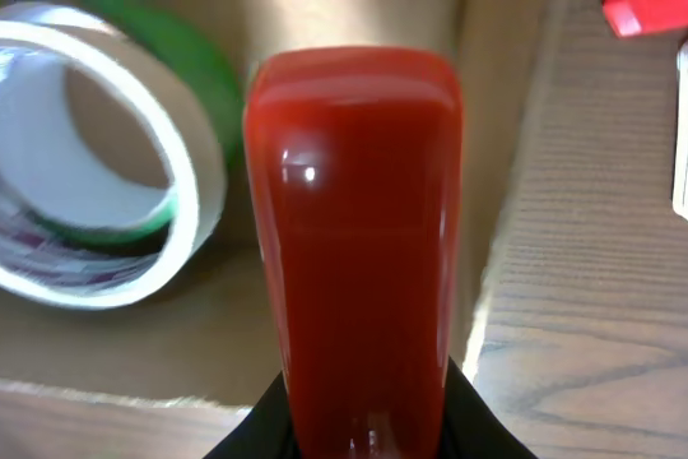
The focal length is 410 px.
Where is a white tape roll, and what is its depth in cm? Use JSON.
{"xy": [65, 276], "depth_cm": 14.3}
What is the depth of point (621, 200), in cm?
19.9
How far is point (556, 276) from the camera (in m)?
0.215
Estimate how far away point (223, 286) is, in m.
0.178
